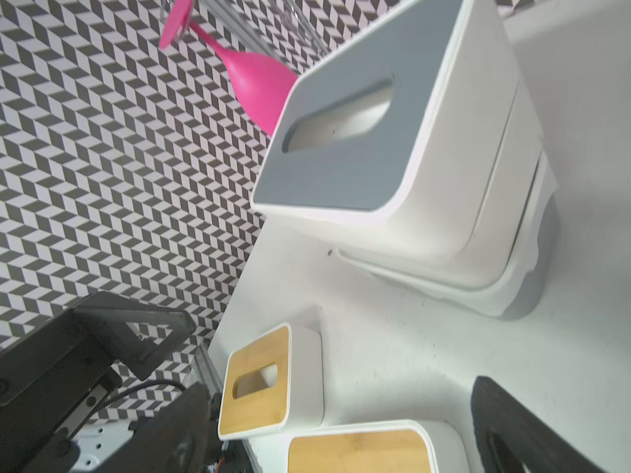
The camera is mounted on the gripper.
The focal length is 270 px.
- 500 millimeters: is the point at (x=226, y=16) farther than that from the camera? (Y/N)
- Y
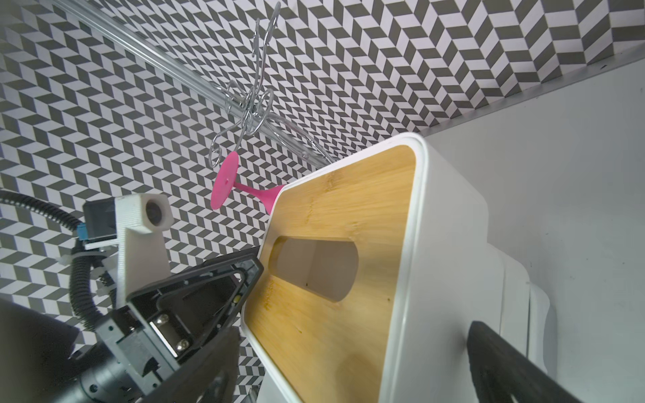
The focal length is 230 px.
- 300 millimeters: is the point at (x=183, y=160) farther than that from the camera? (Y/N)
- Y
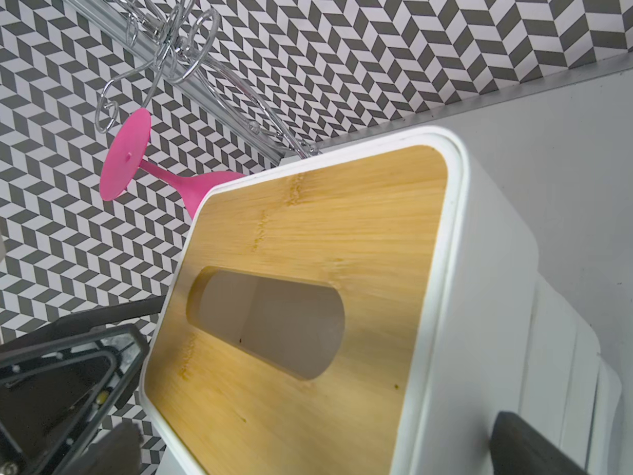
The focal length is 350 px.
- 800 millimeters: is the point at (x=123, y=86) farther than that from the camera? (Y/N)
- N
